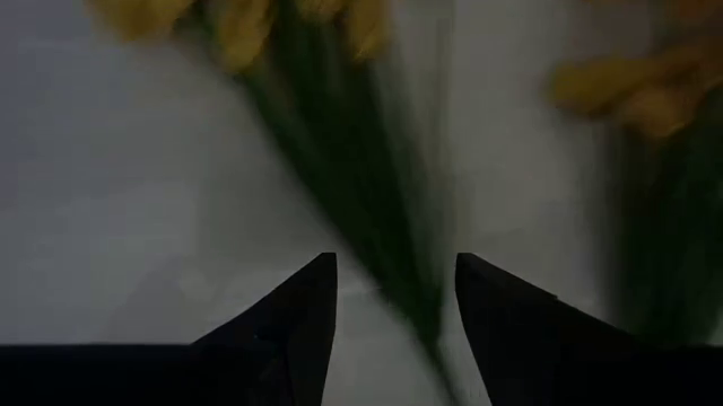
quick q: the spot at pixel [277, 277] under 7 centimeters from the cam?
no
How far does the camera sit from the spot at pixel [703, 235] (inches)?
5.2 inches
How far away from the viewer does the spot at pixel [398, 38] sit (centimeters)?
12.9 centimeters
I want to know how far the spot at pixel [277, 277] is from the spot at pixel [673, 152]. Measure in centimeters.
15.0 centimeters
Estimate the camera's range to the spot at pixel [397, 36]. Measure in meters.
0.129 meters
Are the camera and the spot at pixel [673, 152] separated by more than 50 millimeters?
yes
